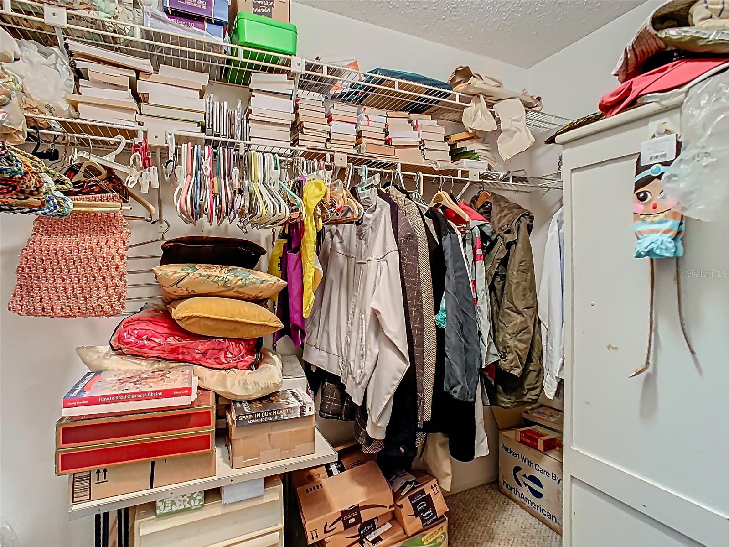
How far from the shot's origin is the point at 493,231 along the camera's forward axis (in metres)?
1.74

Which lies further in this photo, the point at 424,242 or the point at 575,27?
the point at 575,27

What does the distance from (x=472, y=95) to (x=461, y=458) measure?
5.22ft

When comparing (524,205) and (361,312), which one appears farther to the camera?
(524,205)

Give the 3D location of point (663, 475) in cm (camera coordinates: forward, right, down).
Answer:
(92, 72, 48)

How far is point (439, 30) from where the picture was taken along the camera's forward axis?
197 centimetres

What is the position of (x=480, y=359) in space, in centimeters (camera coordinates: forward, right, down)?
(157, 47, 35)

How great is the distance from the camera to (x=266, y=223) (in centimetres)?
130

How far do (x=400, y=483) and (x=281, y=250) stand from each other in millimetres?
1162

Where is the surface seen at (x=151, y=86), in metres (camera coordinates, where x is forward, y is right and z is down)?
(1.31, -0.72, -0.64)

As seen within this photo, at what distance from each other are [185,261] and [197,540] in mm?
856

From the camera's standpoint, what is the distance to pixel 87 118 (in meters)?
1.24

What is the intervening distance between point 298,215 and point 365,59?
113 cm

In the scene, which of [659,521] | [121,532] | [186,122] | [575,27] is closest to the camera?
[659,521]

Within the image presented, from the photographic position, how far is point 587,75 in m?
2.02

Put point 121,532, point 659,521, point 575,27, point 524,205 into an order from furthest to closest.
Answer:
1. point 524,205
2. point 575,27
3. point 121,532
4. point 659,521

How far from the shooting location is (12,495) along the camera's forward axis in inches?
55.1

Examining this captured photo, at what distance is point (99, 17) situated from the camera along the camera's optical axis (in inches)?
45.3

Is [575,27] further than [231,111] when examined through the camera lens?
Yes

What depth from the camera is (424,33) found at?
2.01 m

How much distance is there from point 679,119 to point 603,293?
1.47ft

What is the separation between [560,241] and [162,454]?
1630 millimetres

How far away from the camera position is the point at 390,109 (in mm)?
1898
